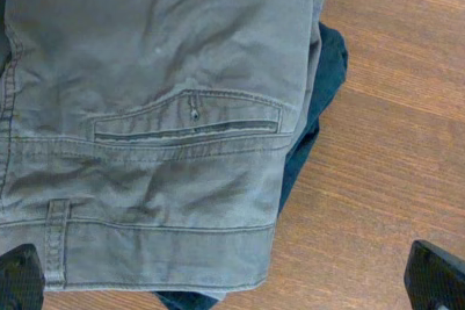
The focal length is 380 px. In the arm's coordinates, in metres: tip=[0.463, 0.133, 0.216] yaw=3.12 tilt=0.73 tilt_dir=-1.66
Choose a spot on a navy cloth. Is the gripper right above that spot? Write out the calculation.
Navy cloth: pixel (188, 304)
Spot straight below the gripper: (211, 247)
Offset right in the picture ≈ -0.015 m
Offset up in the picture ≈ -0.041 m
Picture right, in the arm's axes = (cos(yaw), sin(yaw)) = (cos(3.12), sin(3.12)) = (-1.000, 0.022)
Picture up, in the arm's axes = (-sin(yaw), cos(yaw)) = (-0.022, -1.000)
Move = offset right * picture right + offset up * picture up = -0.015 * (-1.000, 0.022) + (-0.041) * (-0.022, -1.000) = (0.016, 0.041) m
Goal = tip + move = (0.463, 0.133) + (0.016, 0.041) = (0.479, 0.174) m
Distance to move = sqrt(0.016^2 + 0.041^2) = 0.044 m
Lined up (within 0.02 m)? 0.044 >= 0.02, so no
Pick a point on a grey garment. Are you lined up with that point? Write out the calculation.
Grey garment: pixel (108, 124)
Spot straight below the gripper: (211, 247)
Offset right in the picture ≈ -0.071 m
Offset up in the picture ≈ 0.077 m
Picture right, in the arm's axes = (cos(yaw), sin(yaw)) = (cos(3.12), sin(3.12)) = (-1.000, 0.022)
Picture up, in the arm's axes = (-sin(yaw), cos(yaw)) = (-0.022, -1.000)
Move = offset right * picture right + offset up * picture up = -0.071 * (-1.000, 0.022) + 0.077 * (-0.022, -1.000) = (0.069, -0.079) m
Goal = tip + move = (0.463, 0.133) + (0.069, -0.079) = (0.532, 0.054) m
Distance to move = sqrt(0.069^2 + (-0.079)^2) = 0.105 m
Lined up (within 0.02 m)? 0.105 >= 0.02, so no
